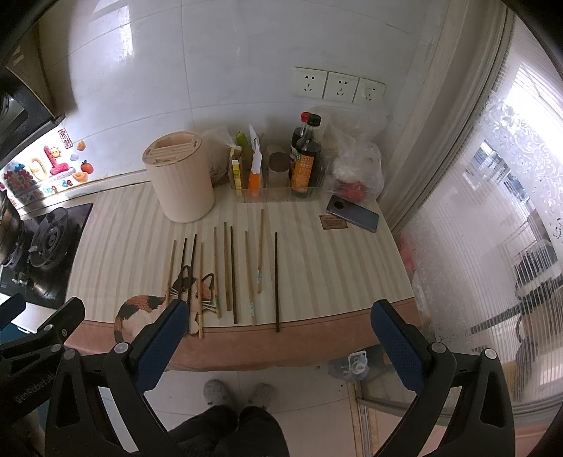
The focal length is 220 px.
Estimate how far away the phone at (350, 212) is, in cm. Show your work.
True size: about 16.8 cm
Opposite edges: (328, 202), (377, 224)
Size in pixels = sqrt((377 - 328)^2 + (224 - 202)^2) = 54 px
Depth = focal length * true size / size in pixels = 220 * 16.8 / 54 = 68.4 cm
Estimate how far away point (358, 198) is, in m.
0.67
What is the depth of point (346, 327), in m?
0.46
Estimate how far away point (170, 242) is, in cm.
54.8
